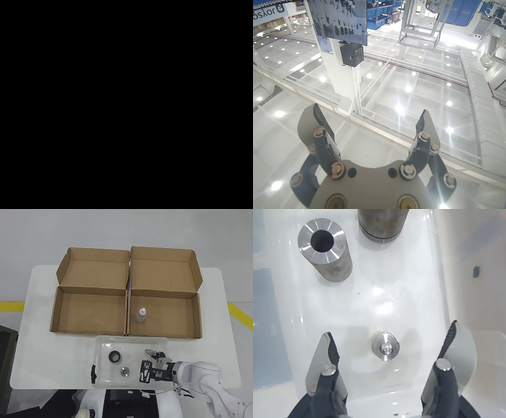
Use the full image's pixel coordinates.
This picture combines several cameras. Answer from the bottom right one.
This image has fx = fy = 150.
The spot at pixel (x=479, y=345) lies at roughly 0.131 m from the camera.
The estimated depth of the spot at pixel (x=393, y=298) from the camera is 0.177 m.
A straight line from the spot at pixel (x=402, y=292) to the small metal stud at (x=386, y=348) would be 0.081 m long.
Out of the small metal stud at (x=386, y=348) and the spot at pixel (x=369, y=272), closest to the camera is the small metal stud at (x=386, y=348).
